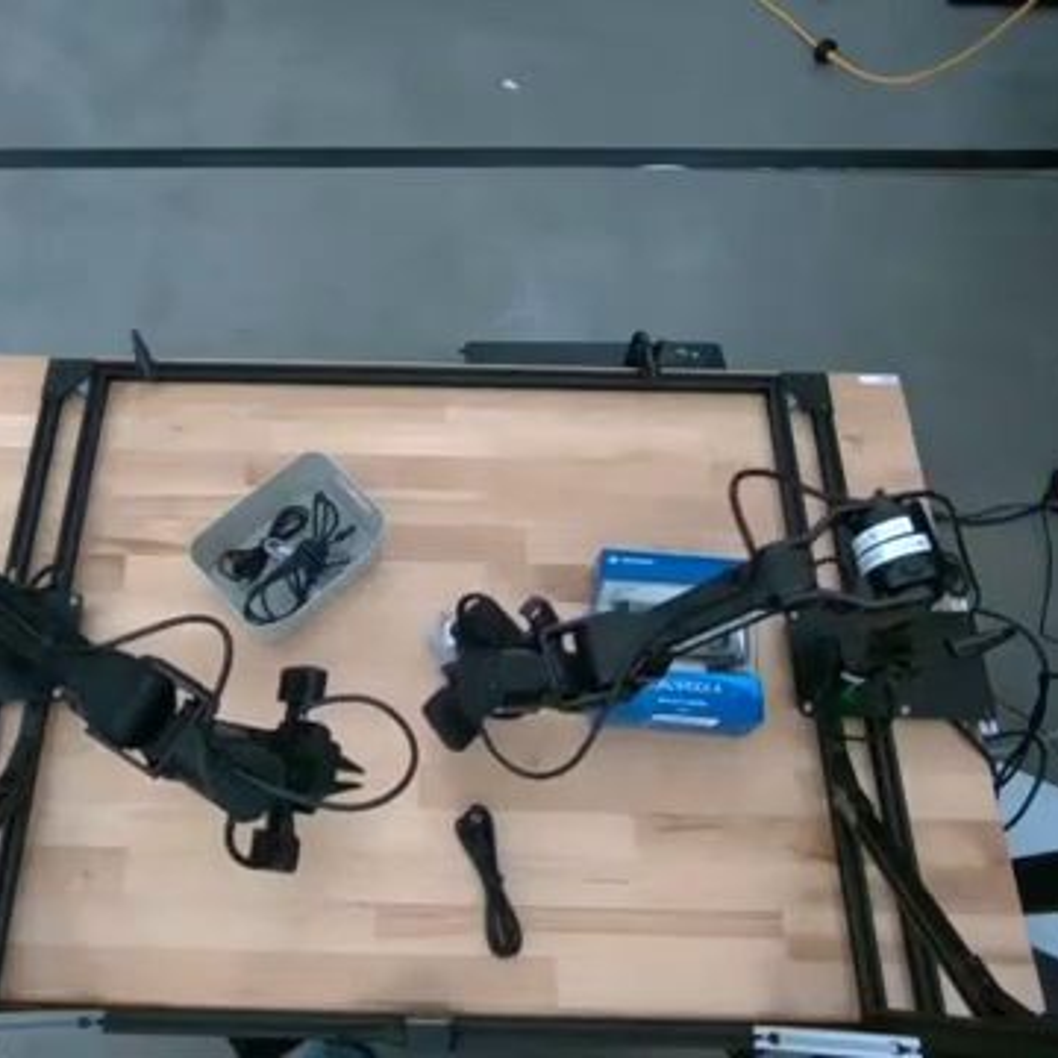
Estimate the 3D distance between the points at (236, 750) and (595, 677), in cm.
31.5
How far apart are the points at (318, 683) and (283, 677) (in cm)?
4.6
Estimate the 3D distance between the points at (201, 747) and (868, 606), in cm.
50.8
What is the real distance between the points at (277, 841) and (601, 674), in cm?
31.7
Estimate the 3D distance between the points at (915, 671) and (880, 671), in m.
0.049
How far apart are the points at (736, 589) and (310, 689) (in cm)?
38.2
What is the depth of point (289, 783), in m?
0.789
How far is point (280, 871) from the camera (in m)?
0.807
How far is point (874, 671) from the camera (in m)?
0.920
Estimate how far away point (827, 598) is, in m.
0.691
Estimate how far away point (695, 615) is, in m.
0.758
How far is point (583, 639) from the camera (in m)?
0.839
